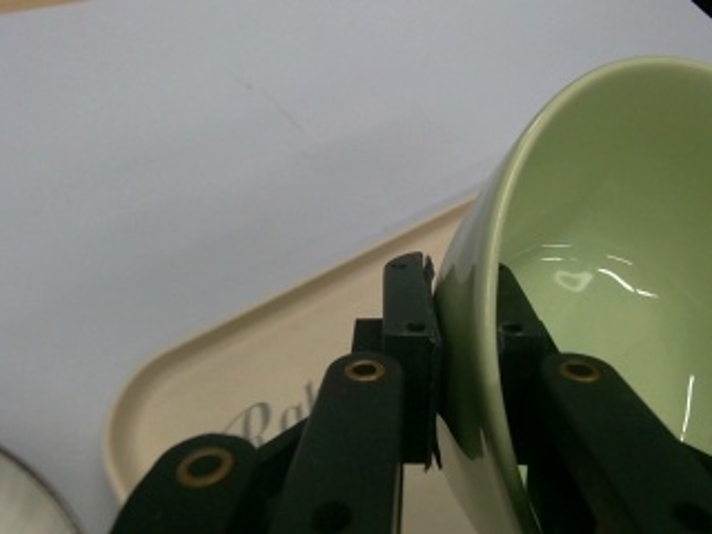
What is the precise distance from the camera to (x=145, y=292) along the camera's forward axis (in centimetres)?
22.6

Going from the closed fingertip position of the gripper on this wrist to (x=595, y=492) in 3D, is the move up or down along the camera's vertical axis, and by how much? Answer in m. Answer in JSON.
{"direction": "down", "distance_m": 0.017}

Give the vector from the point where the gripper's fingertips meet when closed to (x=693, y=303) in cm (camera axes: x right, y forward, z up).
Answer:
(7.2, 1.0, -0.2)

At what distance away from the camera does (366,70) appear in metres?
0.318

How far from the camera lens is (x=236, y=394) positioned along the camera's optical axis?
0.208m

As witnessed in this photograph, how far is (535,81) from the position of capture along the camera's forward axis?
0.345 metres

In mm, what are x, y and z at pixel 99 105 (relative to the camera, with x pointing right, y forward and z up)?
(-137, 269, 87)

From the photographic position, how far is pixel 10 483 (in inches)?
6.73

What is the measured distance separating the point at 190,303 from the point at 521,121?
0.793ft

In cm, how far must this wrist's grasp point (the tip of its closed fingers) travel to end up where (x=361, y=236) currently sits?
14.8

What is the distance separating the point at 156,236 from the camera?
0.239 m

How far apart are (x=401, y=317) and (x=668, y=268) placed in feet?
0.291

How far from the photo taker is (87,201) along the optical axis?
0.794 ft

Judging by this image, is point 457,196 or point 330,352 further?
point 457,196

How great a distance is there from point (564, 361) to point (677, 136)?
59mm

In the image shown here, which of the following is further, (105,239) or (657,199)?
(105,239)

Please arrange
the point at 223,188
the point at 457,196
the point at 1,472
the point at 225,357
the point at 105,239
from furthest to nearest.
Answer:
the point at 457,196
the point at 223,188
the point at 105,239
the point at 225,357
the point at 1,472

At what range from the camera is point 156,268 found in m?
0.232

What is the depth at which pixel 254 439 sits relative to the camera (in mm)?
201

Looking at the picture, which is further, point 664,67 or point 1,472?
point 1,472

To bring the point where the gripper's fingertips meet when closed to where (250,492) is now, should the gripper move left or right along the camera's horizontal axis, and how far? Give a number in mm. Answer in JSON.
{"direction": "left", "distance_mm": 31}

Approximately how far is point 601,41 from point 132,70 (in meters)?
0.355

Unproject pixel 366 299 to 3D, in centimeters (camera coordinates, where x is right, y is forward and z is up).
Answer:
(0.5, 23.8, -1.6)

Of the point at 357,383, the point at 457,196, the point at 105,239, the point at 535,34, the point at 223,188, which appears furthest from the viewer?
the point at 535,34

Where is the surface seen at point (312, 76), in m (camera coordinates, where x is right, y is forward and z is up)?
(-0.027, 0.307, 0.120)

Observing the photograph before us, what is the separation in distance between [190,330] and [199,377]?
0.023m

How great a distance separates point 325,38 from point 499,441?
1.042 ft
